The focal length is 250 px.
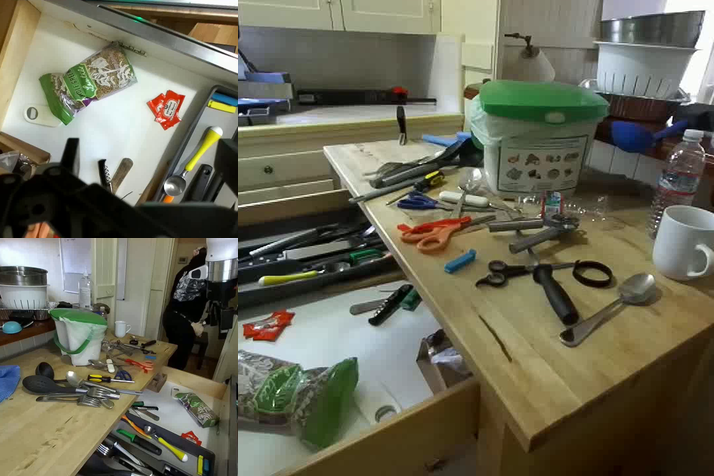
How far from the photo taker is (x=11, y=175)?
10.6cm

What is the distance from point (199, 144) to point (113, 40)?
30.4 centimetres

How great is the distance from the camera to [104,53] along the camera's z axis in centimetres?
55.1

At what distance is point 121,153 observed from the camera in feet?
2.040

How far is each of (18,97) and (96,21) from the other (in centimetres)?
29.2

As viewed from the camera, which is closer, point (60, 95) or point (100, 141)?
point (60, 95)

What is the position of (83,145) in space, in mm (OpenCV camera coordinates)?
(-87, 66, 624)

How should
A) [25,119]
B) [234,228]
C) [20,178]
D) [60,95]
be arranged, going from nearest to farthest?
[234,228]
[20,178]
[60,95]
[25,119]

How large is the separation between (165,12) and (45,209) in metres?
0.479

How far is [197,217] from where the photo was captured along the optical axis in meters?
0.092

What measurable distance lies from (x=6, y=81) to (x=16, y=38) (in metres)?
0.098

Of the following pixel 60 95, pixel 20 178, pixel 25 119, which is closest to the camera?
pixel 20 178

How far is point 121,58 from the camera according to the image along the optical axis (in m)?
0.544

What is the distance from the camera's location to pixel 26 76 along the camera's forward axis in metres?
0.606

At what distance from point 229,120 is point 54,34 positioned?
447 mm

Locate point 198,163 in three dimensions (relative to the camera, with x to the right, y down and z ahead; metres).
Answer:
(0.182, 0.104, 0.603)

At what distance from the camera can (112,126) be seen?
2.009ft

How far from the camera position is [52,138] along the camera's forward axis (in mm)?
624

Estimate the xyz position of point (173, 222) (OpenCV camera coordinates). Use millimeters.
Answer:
(19, 36, 89)

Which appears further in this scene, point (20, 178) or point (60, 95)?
point (60, 95)

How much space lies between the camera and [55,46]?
23.44 inches

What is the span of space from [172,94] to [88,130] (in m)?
0.216
